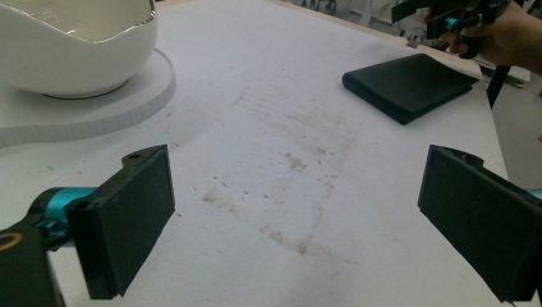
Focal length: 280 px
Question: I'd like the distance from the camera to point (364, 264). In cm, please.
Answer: I'd estimate 16.9 centimeters.

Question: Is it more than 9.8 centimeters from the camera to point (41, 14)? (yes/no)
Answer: yes

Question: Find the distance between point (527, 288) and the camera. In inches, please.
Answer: Maybe 2.6 inches.

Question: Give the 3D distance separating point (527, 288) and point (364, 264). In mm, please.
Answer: Somewhere around 110 millimeters.

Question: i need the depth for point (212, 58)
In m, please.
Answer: It's about 0.342 meters away.

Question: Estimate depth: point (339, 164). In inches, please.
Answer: Approximately 9.2 inches.

